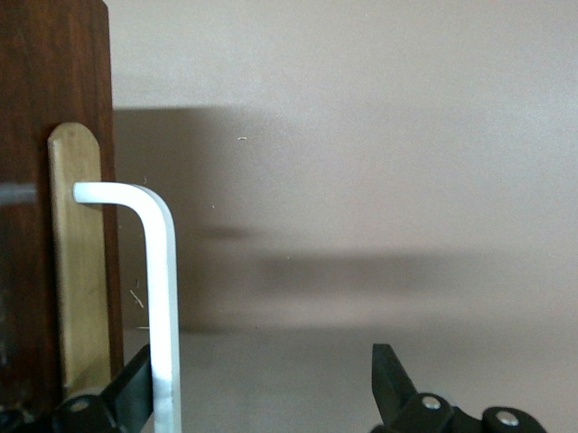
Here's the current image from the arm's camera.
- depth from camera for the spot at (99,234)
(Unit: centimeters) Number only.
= 14.5
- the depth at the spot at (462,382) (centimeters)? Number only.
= 27.8
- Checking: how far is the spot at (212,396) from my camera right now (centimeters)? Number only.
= 28.3
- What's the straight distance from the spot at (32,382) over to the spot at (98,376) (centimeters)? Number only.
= 2.6
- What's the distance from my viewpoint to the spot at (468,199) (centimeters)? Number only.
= 26.3
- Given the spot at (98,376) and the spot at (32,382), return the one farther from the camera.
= spot at (98,376)
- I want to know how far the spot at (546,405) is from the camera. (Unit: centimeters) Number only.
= 27.8
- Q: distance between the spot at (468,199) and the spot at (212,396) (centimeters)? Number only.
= 25.5
